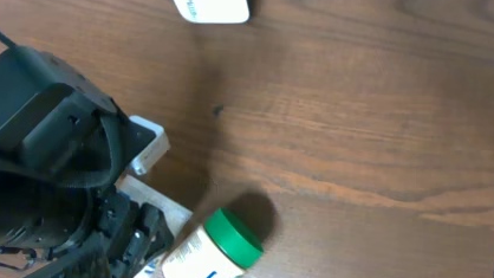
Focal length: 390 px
<question>What length does the green lid located at (229, 232) have, in cm? Digits only.</question>
<answer>6.2</answer>
